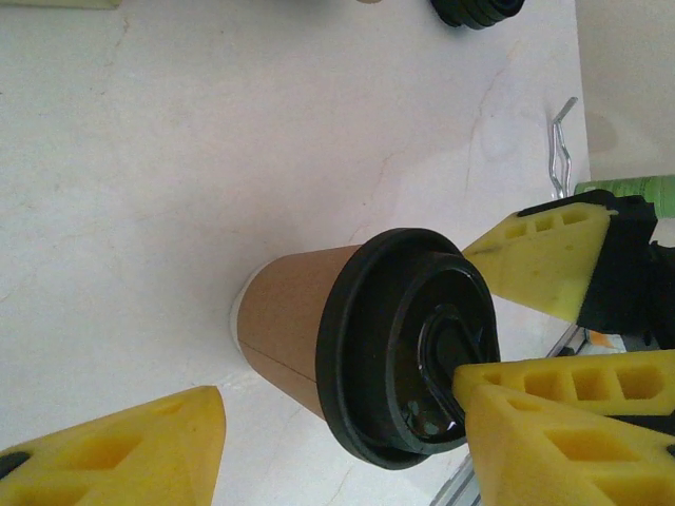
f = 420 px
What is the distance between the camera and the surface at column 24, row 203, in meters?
The depth is 0.147 m.
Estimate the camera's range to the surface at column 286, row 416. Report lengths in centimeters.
22.7 cm or so.
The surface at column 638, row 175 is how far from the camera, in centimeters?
About 57.9 cm from the camera.
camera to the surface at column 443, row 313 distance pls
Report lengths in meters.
About 0.140 m from the camera.
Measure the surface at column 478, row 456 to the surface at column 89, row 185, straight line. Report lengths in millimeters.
About 162 mm, straight-line.
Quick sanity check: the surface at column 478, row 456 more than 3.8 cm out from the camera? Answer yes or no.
Yes
